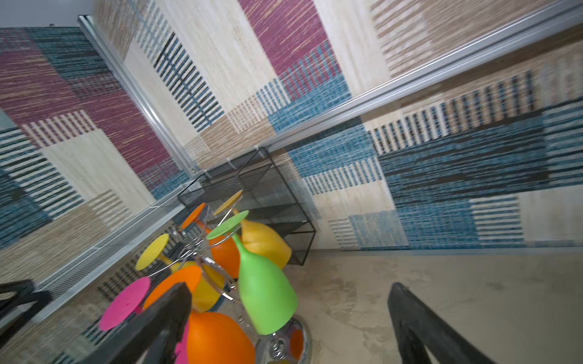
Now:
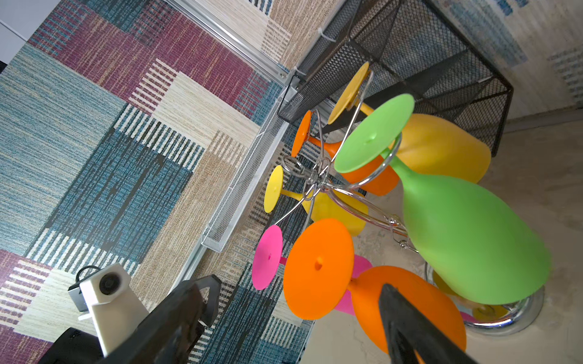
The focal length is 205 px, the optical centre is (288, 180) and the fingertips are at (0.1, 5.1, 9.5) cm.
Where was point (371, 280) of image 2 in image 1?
[205, 315]
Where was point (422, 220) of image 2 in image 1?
[246, 277]
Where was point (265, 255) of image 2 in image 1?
[124, 303]
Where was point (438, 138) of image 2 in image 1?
[269, 240]
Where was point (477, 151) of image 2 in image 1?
[283, 250]
